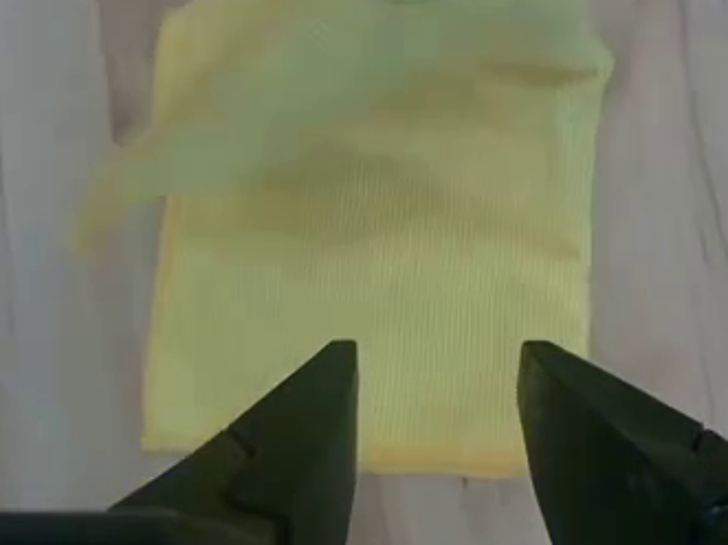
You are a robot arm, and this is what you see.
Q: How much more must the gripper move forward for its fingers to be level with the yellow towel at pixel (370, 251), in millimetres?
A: Roughly 164 mm.
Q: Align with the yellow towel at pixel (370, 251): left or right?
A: Left.
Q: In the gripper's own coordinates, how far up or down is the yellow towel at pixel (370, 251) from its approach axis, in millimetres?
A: Down by 45 mm.
